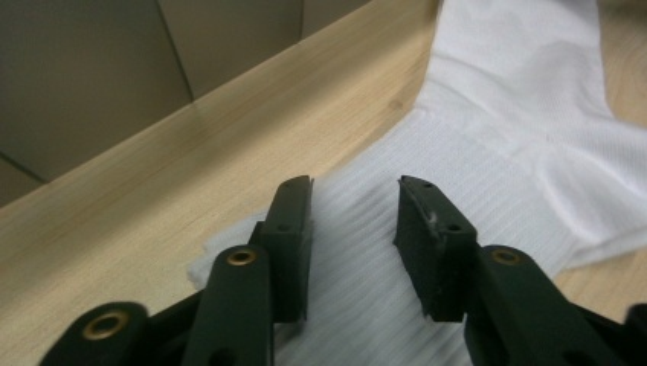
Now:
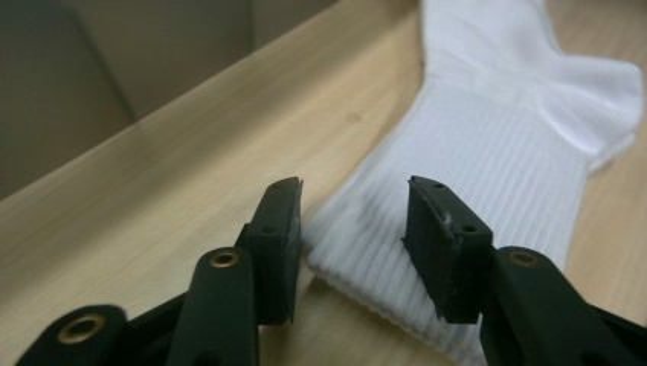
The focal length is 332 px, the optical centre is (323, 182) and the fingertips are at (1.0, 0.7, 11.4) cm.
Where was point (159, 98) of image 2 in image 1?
[216, 78]
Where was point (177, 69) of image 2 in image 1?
[235, 51]
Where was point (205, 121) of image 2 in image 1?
[256, 101]
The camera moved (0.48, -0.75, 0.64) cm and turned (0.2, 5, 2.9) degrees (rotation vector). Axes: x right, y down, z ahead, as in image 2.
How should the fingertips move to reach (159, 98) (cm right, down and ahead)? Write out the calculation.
Same point in image 1: (216, 78)
Lens distortion: small
With the camera's turn undone = (216, 78) rotated by (-0.2, -5, -2.9) degrees = (178, 82)
Shift in x = 178 - 159 = 19 px
Pixels from centre = 178 - 323 = -145 px
Depth = (focal length · move right - pixels from centre · move ahead) / shift = (332 · 0.48 - (-145) · 0.64) / 19 = (159.36 - (-92.8)) / 19 = 252.16 / 19 = 13.3 cm
Right of the camera = (x - centre x) · depth / focal length = (159 - 323) · 13.3 / 332 = -6.6 cm
Down from the camera = (y - centre y) · depth / focal length = (98 - 182) · 13.3 / 332 = -3.4 cm
Offset = (right, down, depth) - fingertips = (-6.6, -3.4, 13.3) - (1.0, 0.7, 11.4) = (-7.6, -4.1, 1.9) cm
Would closing now pinch that exact spot? no
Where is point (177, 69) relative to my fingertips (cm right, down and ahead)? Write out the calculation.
Same point in image 1: (235, 51)
Lens distortion: small
With the camera's turn undone = (235, 51) rotated by (-0.2, -5, -2.9) degrees = (197, 54)
Shift in x = 197 - 177 = 20 px
Pixels from centre = 197 - 323 = -126 px
Depth = (focal length · move right - pixels from centre · move ahead) / shift = (332 · 0.48 - (-126) · 0.64) / 20 = (159.36 - (-80.64)) / 20 = 240 / 20 = 12.0 cm
Right of the camera = (x - centre x) · depth / focal length = (177 - 323) · 12.0 / 332 = -5.3 cm
Down from the camera = (y - centre y) · depth / focal length = (69 - 182) · 12.0 / 332 = -4.1 cm
Offset = (right, down, depth) - fingertips = (-5.3, -4.1, 12.0) - (1.0, 0.7, 11.4) = (-6.3, -4.8, 0.6) cm
Would closing now pinch that exact spot? no
